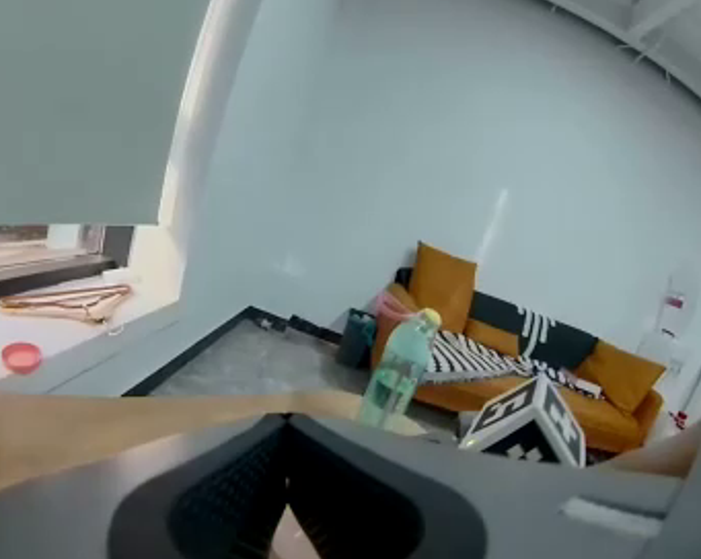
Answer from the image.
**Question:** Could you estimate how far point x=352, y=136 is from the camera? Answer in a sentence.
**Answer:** From the look of it, point x=352, y=136 is 1.84 m from the camera.

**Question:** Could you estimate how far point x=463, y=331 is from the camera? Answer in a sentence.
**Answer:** From the look of it, point x=463, y=331 is 1.85 m from the camera.

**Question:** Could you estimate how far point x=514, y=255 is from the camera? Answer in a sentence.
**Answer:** From the look of it, point x=514, y=255 is 1.98 m from the camera.

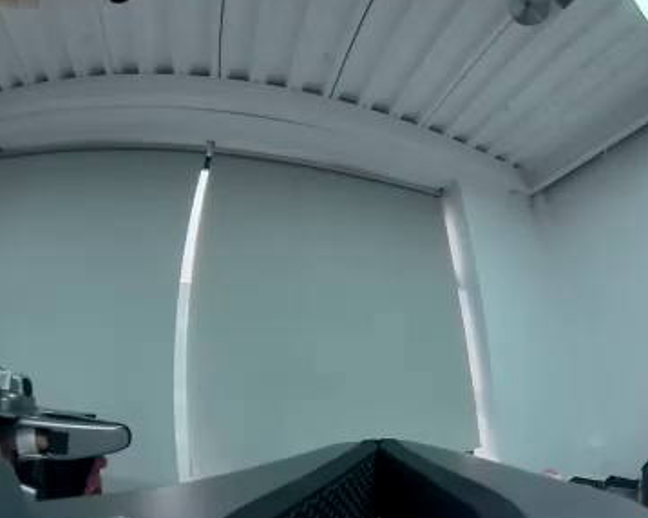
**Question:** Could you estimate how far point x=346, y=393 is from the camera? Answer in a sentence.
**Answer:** From the look of it, point x=346, y=393 is 1.37 m from the camera.

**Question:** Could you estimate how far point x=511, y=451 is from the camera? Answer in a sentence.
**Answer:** From the look of it, point x=511, y=451 is 1.19 m from the camera.

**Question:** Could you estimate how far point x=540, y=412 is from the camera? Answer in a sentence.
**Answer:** From the look of it, point x=540, y=412 is 1.35 m from the camera.

